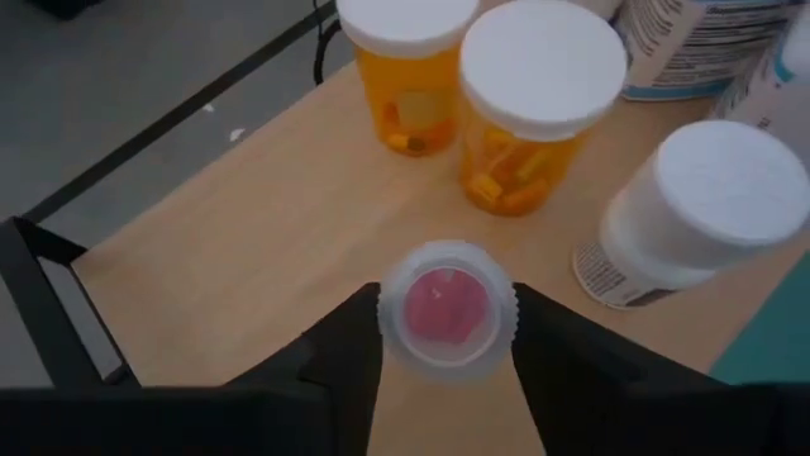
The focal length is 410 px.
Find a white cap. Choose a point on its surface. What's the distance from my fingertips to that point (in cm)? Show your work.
Where the fingertips would meet: pixel (446, 303), depth: about 11.0 cm
White cap: pixel (544, 57), depth: about 10.7 cm
Ahead = object depth - fingertip depth = 10.7 - 11.0 = -0.3 cm
Right of the fingertips: about 2.6 cm
Down from the fingertips: about -6.5 cm
Total distance = sqrt(ahead^2 + right^2 + down^2) = sqrt((-0.3)^2 + 2.6^2 + (-6.5)^2) = 7.0 cm
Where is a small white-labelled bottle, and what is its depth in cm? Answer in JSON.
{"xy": [710, 207], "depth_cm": 8.9}
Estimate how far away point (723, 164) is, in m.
0.09
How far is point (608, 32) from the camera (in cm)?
11.0
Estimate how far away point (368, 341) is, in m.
0.09
